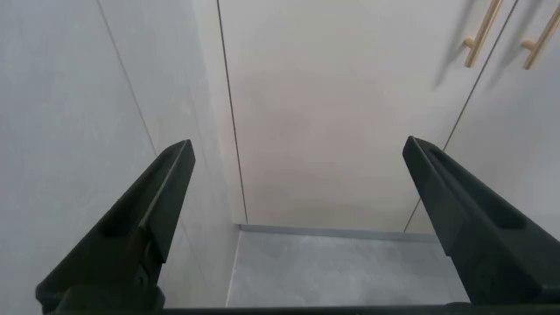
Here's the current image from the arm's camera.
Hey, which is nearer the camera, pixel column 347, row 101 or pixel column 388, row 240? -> Pixel column 347, row 101.
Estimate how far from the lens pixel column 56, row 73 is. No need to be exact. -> About 16 cm.
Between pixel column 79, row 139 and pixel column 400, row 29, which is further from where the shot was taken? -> Pixel column 400, row 29.
